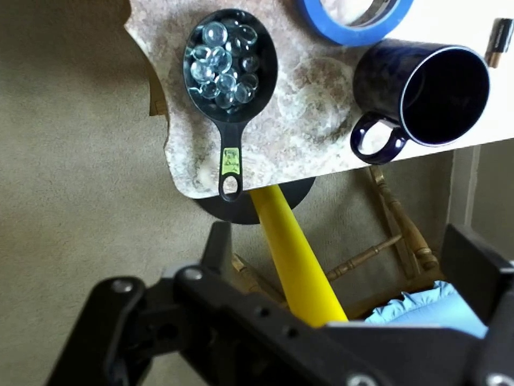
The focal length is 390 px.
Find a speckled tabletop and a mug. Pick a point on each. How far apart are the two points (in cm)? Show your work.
Speckled tabletop: at (301, 144), depth ≈ 41.5 cm
Mug: at (382, 80), depth ≈ 33.9 cm
Offset in the image plane ≈ 7.7 cm
Depth offset = 41.5 - 33.9 = 7.6 cm
Distance = sqrt(offset in the image plane^2 + depth offset^2) = sqrt(7.7^2 + 7.6^2) = 10.8 cm
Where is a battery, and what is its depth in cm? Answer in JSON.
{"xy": [500, 38], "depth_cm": 39.9}
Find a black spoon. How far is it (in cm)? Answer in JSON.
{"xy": [231, 134], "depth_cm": 35.5}
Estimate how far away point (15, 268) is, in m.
1.009
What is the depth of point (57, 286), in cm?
105.6
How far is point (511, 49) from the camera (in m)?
0.414
